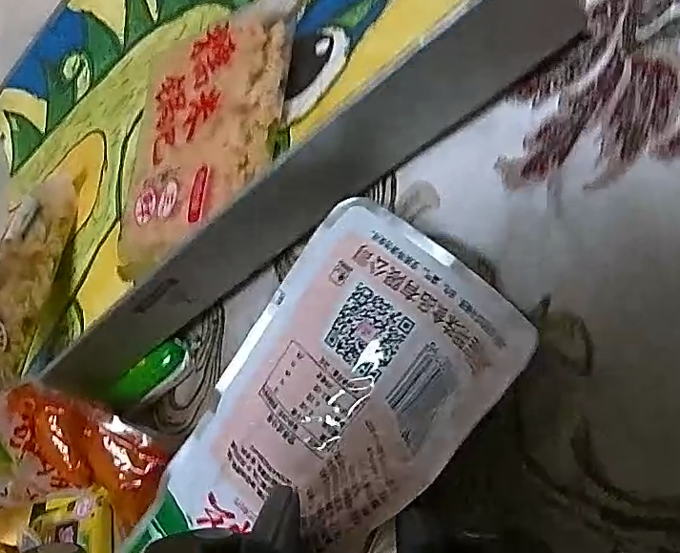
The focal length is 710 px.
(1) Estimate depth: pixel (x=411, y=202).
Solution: ~22.0 cm
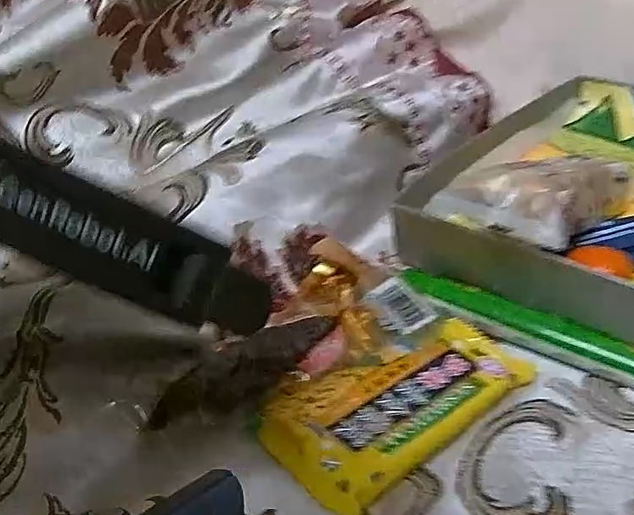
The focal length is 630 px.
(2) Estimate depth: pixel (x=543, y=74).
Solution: ~45.7 cm
